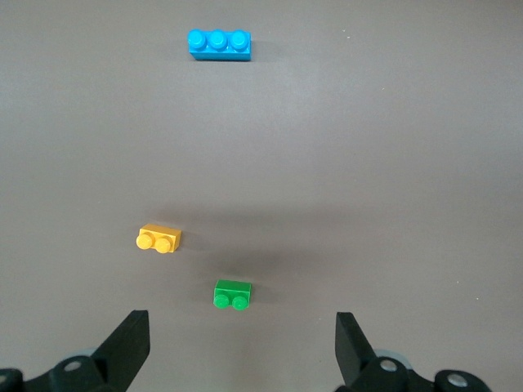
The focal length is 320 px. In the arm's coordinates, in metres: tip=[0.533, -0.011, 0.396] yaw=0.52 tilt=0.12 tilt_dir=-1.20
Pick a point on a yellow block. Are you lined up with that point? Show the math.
Yellow block: pixel (162, 238)
Spot straight below the gripper: (262, 188)
Offset right in the picture ≈ -0.165 m
Offset up in the picture ≈ -0.070 m
Picture right, in the arm's axes = (cos(yaw), sin(yaw)) = (cos(0.52), sin(0.52)) = (0.868, 0.497)
Picture up, in the arm's axes = (-sin(yaw), cos(yaw)) = (-0.497, 0.868)
Move = offset right * picture right + offset up * picture up = -0.165 * (0.868, 0.497) + (-0.070) * (-0.497, 0.868) = (-0.108, -0.143) m
New position = tip + move = (0.533, -0.011) + (-0.108, -0.143) = (0.425, -0.154) m
Length of the move = sqrt((-0.108)^2 + (-0.143)^2) = 0.179 m
Lined up (within 0.02 m)? 0.179 >= 0.02, so no
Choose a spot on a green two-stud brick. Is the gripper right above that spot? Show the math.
Green two-stud brick: pixel (231, 293)
Spot straight below the gripper: (262, 188)
Offset right in the picture ≈ -0.056 m
Offset up in the picture ≈ -0.176 m
Picture right, in the arm's axes = (cos(yaw), sin(yaw)) = (cos(0.52), sin(0.52)) = (0.868, 0.497)
Picture up, in the arm's axes = (-sin(yaw), cos(yaw)) = (-0.497, 0.868)
Move = offset right * picture right + offset up * picture up = -0.056 * (0.868, 0.497) + (-0.176) * (-0.497, 0.868) = (0.039, -0.181) m
New position = tip + move = (0.533, -0.011) + (0.039, -0.181) = (0.572, -0.192) m
Length of the move = sqrt(0.039^2 + (-0.181)^2) = 0.185 m
Lined up (within 0.02 m)? 0.185 >= 0.02, so no
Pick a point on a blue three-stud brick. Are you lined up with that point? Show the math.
Blue three-stud brick: pixel (207, 45)
Spot straight below the gripper: (262, 188)
Offset right in the picture ≈ -0.075 m
Offset up in the picture ≈ 0.227 m
Picture right, in the arm's axes = (cos(yaw), sin(yaw)) = (cos(0.52), sin(0.52)) = (0.868, 0.497)
Picture up, in the arm's axes = (-sin(yaw), cos(yaw)) = (-0.497, 0.868)
Move = offset right * picture right + offset up * picture up = -0.075 * (0.868, 0.497) + 0.227 * (-0.497, 0.868) = (-0.178, 0.160) m
New position = tip + move = (0.533, -0.011) + (-0.178, 0.160) = (0.355, 0.149) m
Length of the move = sqrt((-0.178)^2 + 0.160^2) = 0.239 m
Lined up (within 0.02 m)? 0.239 >= 0.02, so no
